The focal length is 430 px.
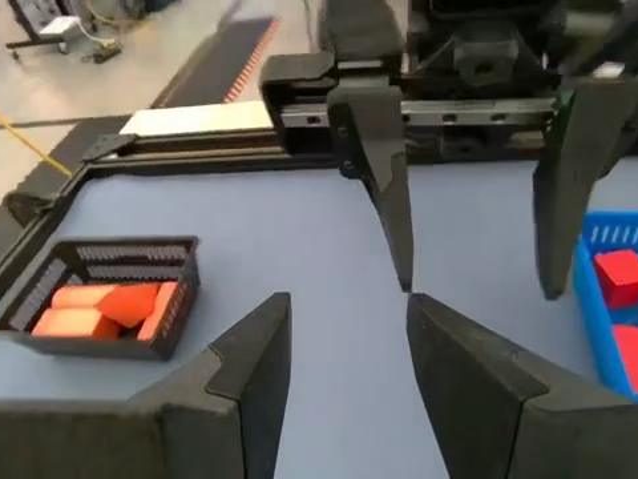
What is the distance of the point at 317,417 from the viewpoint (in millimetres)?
310

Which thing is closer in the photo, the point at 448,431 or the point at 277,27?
the point at 448,431

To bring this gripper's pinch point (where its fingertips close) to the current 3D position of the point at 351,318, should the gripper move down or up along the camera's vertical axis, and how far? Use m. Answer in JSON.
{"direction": "down", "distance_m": 0.047}

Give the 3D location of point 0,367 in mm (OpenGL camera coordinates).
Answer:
(-291, -117, -382)

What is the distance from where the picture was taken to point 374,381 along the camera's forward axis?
32.2 cm

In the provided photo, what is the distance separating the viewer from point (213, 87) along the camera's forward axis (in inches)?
110.31

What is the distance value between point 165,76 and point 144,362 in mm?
3145

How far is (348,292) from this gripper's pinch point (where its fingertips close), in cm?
27.7

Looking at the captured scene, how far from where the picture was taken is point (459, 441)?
0.255 ft

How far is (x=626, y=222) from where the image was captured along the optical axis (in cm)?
32.8

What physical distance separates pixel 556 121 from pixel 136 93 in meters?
3.237

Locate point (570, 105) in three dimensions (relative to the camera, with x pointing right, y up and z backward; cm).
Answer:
(9.5, 5.0, -16.3)

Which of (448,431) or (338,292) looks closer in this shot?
(448,431)

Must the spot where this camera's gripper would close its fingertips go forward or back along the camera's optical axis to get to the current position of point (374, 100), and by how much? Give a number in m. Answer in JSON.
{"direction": "forward", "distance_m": 0.062}

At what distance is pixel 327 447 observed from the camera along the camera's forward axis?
29.4 cm

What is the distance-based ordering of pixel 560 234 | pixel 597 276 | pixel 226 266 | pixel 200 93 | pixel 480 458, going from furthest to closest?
1. pixel 200 93
2. pixel 226 266
3. pixel 597 276
4. pixel 560 234
5. pixel 480 458

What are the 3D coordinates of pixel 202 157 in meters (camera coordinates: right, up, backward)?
(-0.150, 0.105, -0.552)

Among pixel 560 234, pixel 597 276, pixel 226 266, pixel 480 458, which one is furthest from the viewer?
pixel 226 266

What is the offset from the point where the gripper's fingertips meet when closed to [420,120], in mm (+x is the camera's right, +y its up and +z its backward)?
(37, 72, -80)

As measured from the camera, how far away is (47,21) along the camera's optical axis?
4175mm

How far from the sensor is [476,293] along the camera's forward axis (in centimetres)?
36.3

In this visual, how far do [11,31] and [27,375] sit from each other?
557.1cm

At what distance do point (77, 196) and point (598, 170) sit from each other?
0.577m

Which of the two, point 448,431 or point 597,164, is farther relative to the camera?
point 597,164

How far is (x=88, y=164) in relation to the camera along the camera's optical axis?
1.897ft

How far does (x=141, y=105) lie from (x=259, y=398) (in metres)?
3.093

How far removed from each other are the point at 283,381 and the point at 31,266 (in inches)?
19.44
